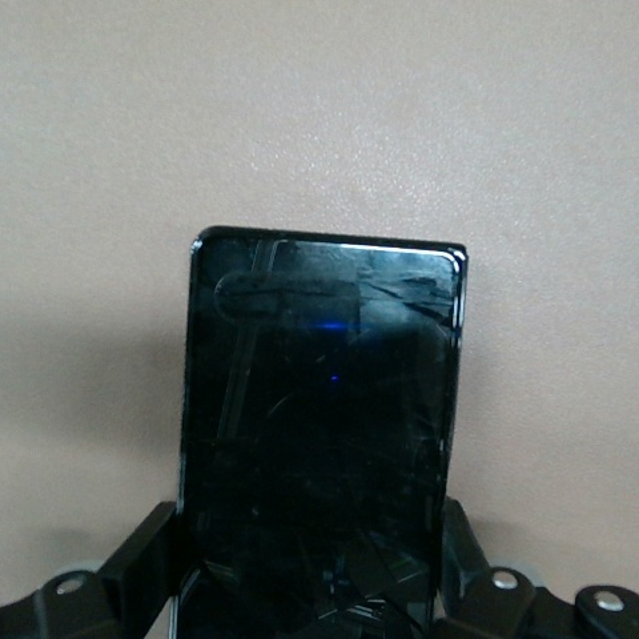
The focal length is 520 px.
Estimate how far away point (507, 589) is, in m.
0.106
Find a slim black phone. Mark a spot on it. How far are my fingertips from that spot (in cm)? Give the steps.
Where the fingertips would meet: pixel (307, 520), depth ~ 16.4 cm
Slim black phone: pixel (325, 336), depth ~ 13.3 cm
Forward = object depth - fingertip depth = 13.3 - 16.4 = -3.1 cm
Right of the fingertips ~ 0.7 cm
Down from the fingertips ~ -5.9 cm
Total distance = sqrt(forward**2 + right**2 + down**2) = sqrt((-3.1)**2 + 0.7**2 + (-5.9)**2) = 6.7 cm
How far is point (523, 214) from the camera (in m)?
0.143
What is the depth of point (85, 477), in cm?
14.5
